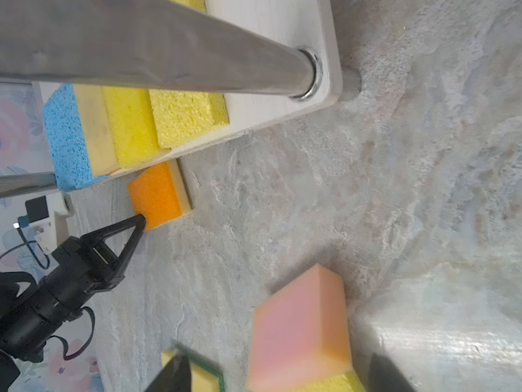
In which direction, leftward or rightward from the camera, would a sideways sweep of the tan-yellow sponge located at (190,113) bring it into contact with the pink sponge located at (301,344)?
Answer: rightward
Of the pink sponge located at (301,344) or the tan-yellow sponge located at (190,113), which one would someone be wrong to call the one on the right in this photo?
Answer: the tan-yellow sponge
